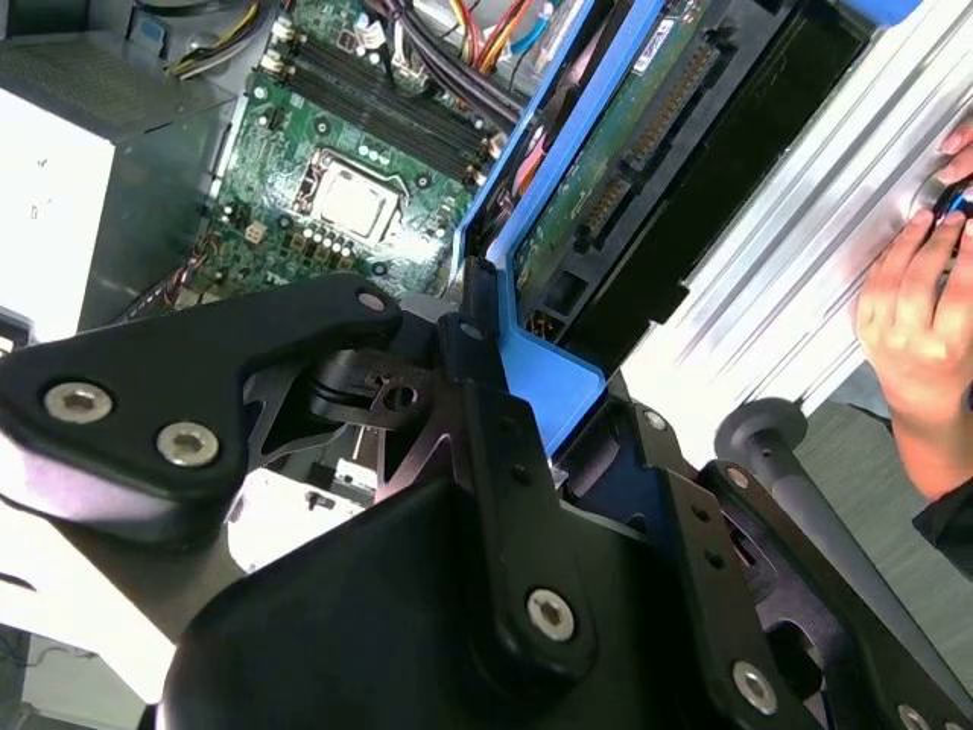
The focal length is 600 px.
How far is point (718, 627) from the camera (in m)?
0.075
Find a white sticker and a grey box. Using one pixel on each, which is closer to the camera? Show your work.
White sticker: pixel (649, 52), depth ≈ 12.4 cm
Grey box: pixel (110, 143), depth ≈ 27.1 cm
Compare the depths: 12.4 < 27.1
Answer: white sticker
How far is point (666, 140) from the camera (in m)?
0.115
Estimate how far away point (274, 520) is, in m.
0.370
